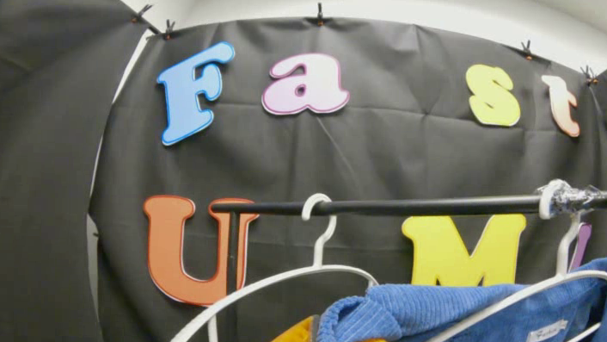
Guess how far pixel column 511, row 210 is from the lens. Report lengths in centimetres. Answer: 16.6 cm
Could you estimate how far pixel column 362, row 293 is from the camera, in centimetres? Answer: 50.4 cm
Pixel column 346, row 1 is how far from the camera, in centimetres? Answer: 116.6 cm
